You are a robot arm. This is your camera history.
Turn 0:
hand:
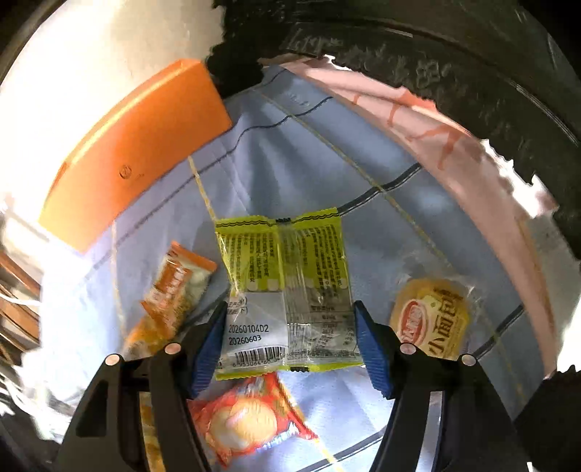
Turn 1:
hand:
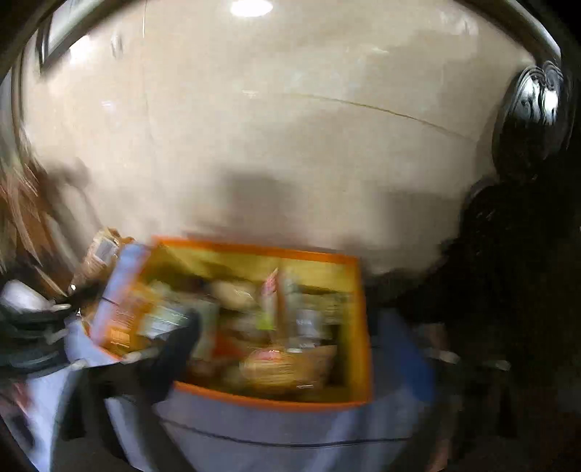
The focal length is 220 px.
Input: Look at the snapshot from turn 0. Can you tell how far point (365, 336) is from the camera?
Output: 0.091 m
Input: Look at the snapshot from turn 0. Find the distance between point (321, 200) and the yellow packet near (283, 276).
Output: 0.113 m
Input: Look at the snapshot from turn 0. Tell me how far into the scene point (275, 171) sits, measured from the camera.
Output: 0.236 m
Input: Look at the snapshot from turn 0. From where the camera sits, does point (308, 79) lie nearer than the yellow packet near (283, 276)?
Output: nope
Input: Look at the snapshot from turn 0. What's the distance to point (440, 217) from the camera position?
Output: 0.171 m
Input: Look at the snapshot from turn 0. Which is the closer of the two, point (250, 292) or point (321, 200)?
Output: point (250, 292)
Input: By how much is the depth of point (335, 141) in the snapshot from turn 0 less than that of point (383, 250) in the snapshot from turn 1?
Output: 0.147 m
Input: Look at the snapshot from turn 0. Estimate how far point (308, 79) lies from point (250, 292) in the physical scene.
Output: 0.405 m
